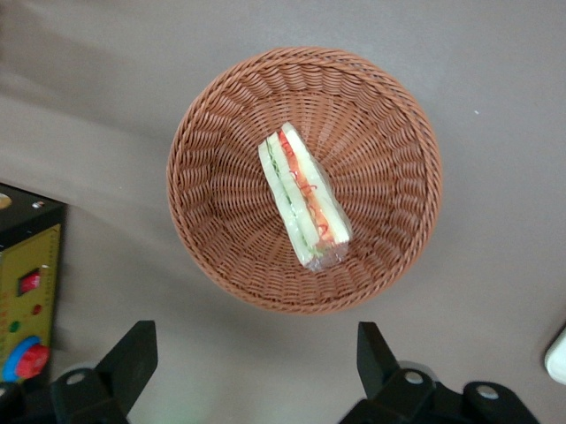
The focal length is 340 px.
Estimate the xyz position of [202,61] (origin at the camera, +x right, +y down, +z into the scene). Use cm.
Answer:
(-9.2, -17.3, 38.1)

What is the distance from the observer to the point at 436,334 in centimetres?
47.4

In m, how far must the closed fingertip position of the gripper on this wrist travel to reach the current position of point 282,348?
0.36

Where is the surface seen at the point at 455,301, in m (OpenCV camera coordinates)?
(0.228, 0.114, 0.456)

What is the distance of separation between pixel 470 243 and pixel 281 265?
239 millimetres

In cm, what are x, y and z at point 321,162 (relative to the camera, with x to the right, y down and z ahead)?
(4.1, -6.1, 38.8)

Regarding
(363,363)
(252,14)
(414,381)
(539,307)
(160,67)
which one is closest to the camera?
(414,381)

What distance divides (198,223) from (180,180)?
0.06m

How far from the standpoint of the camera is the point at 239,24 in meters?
0.37

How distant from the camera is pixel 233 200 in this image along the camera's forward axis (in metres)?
0.42

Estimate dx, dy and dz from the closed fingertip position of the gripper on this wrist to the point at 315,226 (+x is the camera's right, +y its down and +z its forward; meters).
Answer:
(0.039, -0.043, 0.150)

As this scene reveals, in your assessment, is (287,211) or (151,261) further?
(151,261)

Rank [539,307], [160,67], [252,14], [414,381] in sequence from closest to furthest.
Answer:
1. [414,381]
2. [252,14]
3. [160,67]
4. [539,307]

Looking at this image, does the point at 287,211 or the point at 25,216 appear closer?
the point at 287,211

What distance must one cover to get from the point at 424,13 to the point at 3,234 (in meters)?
0.49

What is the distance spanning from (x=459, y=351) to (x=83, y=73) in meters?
0.60

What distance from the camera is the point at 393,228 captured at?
40.5 centimetres

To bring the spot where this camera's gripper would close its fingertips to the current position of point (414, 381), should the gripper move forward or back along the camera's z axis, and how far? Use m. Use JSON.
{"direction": "back", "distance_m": 0.063}

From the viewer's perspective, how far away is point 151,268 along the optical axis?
0.47 metres

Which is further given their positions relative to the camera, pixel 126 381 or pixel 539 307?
pixel 539 307

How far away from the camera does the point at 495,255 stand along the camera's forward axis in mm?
431

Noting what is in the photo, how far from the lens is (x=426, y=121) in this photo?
33.3 cm

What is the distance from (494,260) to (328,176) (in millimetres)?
243

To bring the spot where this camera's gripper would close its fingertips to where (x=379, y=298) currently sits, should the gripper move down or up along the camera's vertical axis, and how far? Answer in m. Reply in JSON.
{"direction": "down", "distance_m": 0.057}

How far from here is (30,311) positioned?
434mm

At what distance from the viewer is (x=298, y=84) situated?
1.192 feet

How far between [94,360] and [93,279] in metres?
0.15
